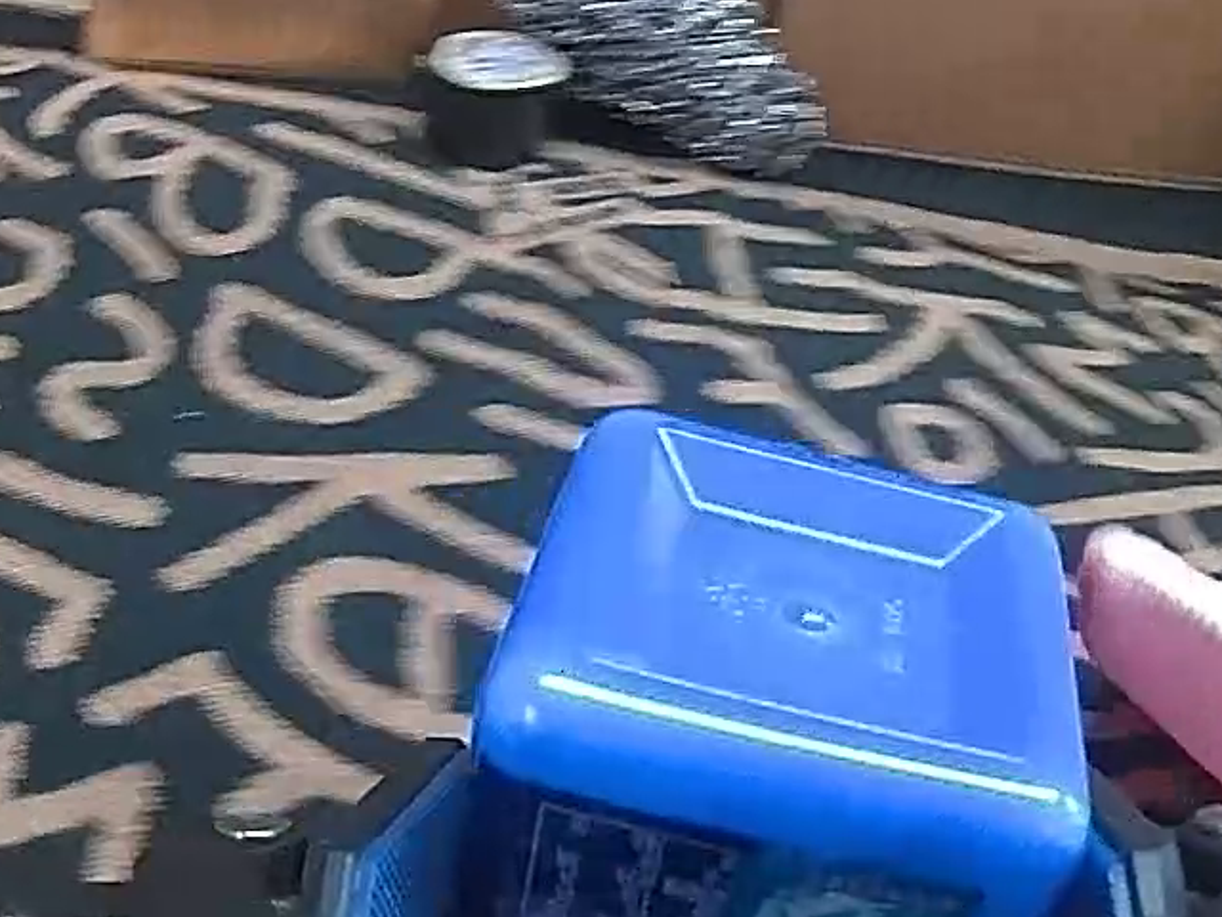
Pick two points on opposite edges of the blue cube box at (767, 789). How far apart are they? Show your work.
True size: about 5.0 cm
Opposite edges: (471, 717), (1081, 867)
Size in the image = sqrt((1081 - 471)^2 + (867 - 717)^2) = 628 px
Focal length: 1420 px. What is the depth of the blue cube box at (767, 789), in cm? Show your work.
Depth = focal length * true size / size in the image = 1420 * 5.0 / 628 = 11.3 cm
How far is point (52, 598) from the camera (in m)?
0.178
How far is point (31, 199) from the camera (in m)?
0.240
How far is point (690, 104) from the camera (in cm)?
32.7
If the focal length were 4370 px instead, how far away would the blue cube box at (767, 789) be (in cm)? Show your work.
Depth = focal length * true size / size in the image = 4370 * 5.0 / 628 = 34.8 cm
